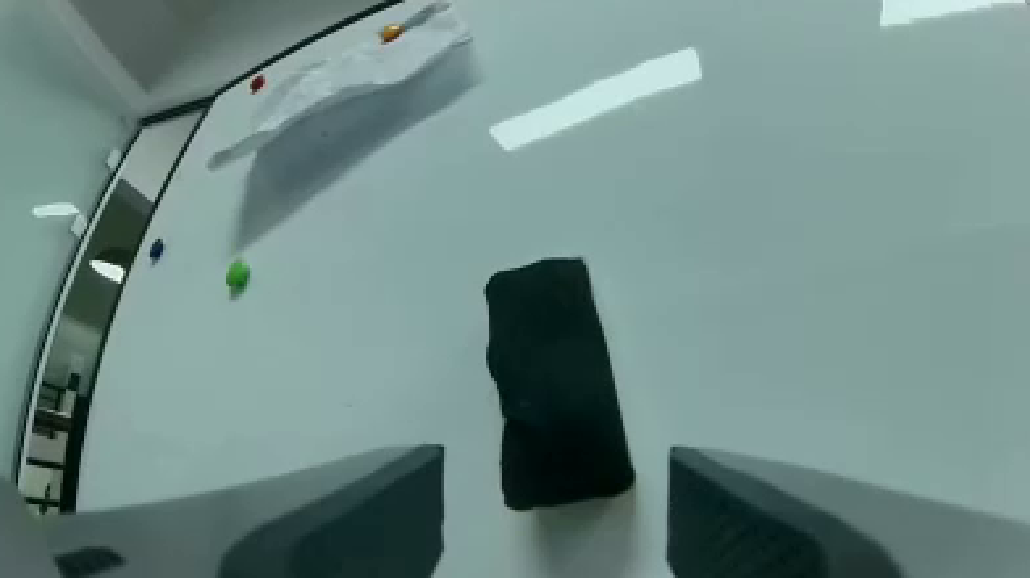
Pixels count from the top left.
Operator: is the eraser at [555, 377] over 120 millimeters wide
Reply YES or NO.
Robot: NO.
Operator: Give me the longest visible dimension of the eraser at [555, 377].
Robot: Around 105 millimeters.
